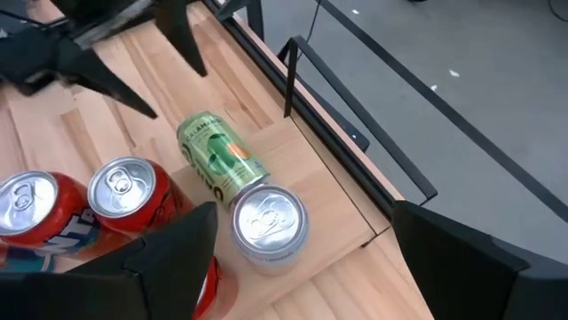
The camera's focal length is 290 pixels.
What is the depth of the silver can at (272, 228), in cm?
23.1
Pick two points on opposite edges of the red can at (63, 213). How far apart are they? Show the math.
Physical size ≈ 6.8 cm
Endpoints: (57, 253), (70, 178)
Size in the image = sqrt((70 - 57)^2 + (253 - 178)^2) = 76 px
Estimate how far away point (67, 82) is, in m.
0.240
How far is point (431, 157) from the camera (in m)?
1.389
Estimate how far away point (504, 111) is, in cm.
150.9
